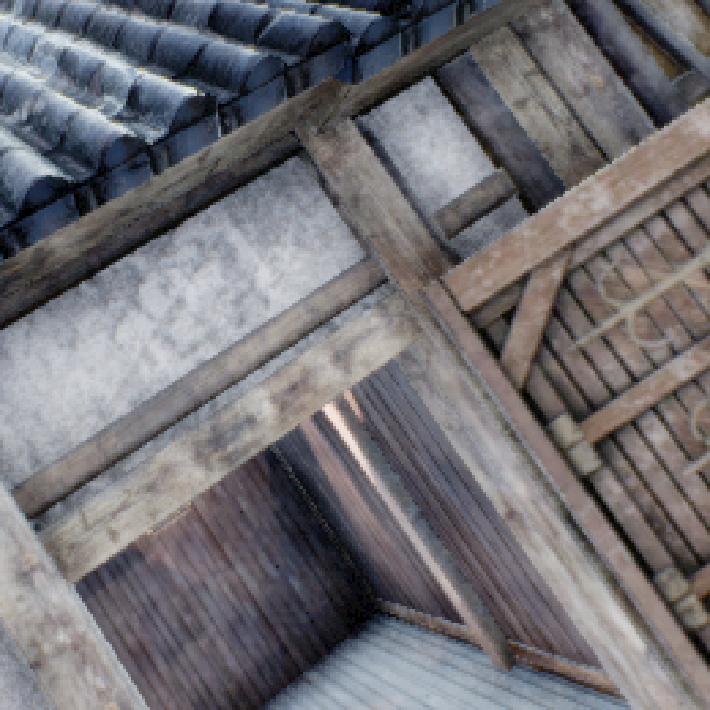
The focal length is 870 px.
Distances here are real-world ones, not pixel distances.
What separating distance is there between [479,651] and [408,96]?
4.40 metres

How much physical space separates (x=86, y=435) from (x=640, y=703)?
186 cm

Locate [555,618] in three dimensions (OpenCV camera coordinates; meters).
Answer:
(1.00, 1.34, 4.90)

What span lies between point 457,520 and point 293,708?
2.77 metres

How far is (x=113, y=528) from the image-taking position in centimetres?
223

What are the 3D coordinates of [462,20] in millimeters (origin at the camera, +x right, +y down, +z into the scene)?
(259, -844, 2180)

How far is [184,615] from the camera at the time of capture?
736 centimetres

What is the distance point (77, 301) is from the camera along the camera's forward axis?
230 centimetres

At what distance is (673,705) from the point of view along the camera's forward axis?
8.93 ft

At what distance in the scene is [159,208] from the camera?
237cm

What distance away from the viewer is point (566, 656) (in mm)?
5081

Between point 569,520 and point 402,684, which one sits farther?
point 402,684

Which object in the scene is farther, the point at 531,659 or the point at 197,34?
the point at 531,659

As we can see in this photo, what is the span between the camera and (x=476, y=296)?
8.27 ft

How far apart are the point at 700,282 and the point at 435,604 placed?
4.39 meters

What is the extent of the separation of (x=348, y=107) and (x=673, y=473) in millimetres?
1336

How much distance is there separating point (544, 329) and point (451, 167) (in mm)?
588

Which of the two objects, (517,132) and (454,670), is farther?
(454,670)

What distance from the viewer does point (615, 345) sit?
8.42 ft

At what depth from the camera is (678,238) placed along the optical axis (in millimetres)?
2592

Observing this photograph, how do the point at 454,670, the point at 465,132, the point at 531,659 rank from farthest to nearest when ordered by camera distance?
the point at 454,670
the point at 531,659
the point at 465,132

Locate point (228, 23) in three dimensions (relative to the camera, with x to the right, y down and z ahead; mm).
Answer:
(-336, -871, 2188)

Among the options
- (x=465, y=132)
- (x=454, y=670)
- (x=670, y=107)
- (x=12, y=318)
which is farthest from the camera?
(x=454, y=670)
